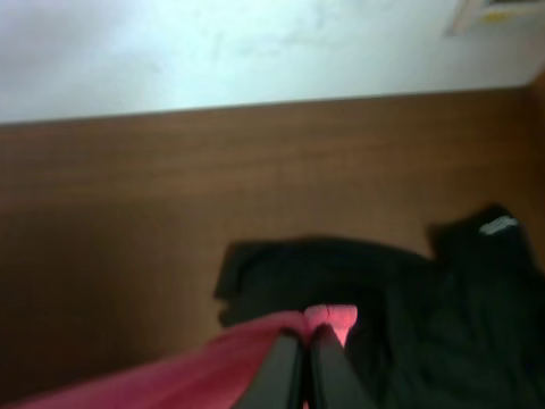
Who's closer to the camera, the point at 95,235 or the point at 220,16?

The point at 220,16.

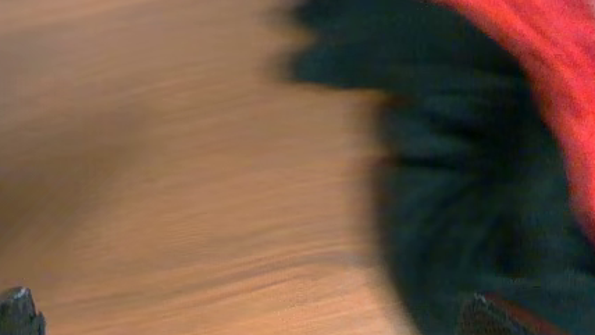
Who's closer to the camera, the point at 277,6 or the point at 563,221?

The point at 563,221.

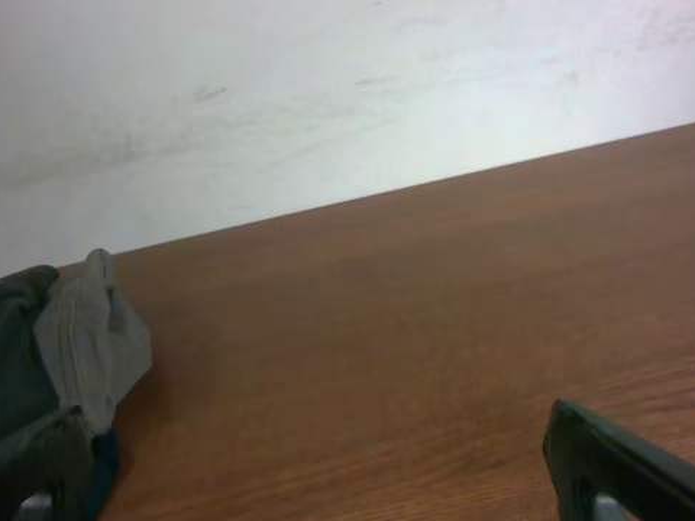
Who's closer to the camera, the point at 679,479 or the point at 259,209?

The point at 679,479.

